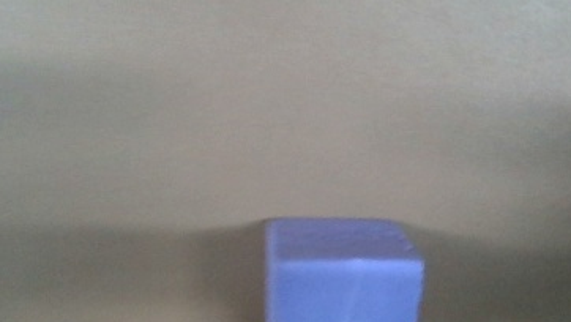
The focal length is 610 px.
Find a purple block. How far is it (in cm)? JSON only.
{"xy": [344, 277], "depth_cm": 23.6}
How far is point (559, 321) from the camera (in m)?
0.311
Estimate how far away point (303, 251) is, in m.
0.246
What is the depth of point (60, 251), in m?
0.283
